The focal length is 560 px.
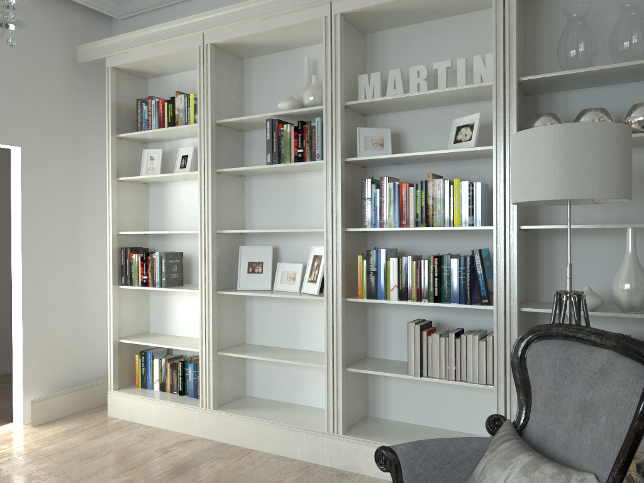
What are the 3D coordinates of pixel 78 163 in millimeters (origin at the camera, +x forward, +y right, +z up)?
(4412, -1928, 619)

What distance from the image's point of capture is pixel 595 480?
1550 mm

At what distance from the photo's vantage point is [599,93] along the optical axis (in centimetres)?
288

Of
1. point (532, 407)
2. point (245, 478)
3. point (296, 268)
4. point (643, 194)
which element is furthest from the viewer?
point (296, 268)

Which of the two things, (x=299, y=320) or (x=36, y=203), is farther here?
(x=36, y=203)

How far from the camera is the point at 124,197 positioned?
4.31 m

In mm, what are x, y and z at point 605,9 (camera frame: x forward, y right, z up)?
(2863, 1458, 1190)

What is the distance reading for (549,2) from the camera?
2996 mm

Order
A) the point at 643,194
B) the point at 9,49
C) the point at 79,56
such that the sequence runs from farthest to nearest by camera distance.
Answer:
the point at 79,56, the point at 9,49, the point at 643,194

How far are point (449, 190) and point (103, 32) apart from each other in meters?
3.32

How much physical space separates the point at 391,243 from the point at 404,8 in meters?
1.37

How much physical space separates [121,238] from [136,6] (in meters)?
1.89

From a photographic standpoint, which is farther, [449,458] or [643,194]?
[643,194]

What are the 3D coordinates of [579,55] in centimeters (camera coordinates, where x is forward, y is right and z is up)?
(273, 126, 91)

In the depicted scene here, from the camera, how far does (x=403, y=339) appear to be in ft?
11.3

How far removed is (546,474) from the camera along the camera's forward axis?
164 cm

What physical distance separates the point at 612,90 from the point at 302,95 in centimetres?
178

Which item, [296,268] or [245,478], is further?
[296,268]

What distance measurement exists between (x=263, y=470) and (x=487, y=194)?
2.01 meters

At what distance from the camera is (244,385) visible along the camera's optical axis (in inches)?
159

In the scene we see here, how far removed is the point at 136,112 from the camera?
4.28 metres

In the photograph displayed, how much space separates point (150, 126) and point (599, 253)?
3.17m

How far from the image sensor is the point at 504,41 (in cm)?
277
